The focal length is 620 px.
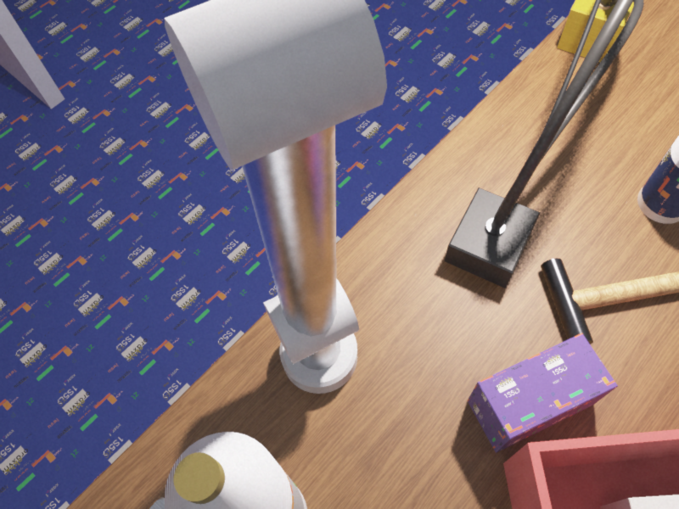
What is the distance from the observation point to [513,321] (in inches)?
30.15

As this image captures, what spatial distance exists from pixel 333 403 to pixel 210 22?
55.3cm

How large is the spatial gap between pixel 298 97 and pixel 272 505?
322 mm

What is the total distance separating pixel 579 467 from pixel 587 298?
196 mm

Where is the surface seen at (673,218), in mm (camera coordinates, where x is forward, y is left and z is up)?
(807, -434, 47)

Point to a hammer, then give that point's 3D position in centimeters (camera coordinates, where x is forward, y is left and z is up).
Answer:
(597, 295), at (75.0, -31.2, -5.0)

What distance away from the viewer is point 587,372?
65.3cm

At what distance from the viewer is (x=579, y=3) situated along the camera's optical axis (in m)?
0.904

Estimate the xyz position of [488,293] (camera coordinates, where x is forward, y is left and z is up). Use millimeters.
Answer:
(784, -188, -50)

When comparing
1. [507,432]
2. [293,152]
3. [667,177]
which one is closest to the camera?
[293,152]

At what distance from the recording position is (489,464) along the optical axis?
690 millimetres

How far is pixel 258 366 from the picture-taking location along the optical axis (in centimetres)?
75.3

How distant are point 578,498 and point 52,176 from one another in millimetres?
1903

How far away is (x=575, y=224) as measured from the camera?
2.705ft

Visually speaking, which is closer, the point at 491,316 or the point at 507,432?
the point at 507,432

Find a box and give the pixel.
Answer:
(540, 392)

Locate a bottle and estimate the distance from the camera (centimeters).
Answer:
(230, 477), 42.3 centimeters

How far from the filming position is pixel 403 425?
71.3 centimetres

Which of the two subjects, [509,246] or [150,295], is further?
[150,295]

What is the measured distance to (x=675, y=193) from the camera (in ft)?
2.509
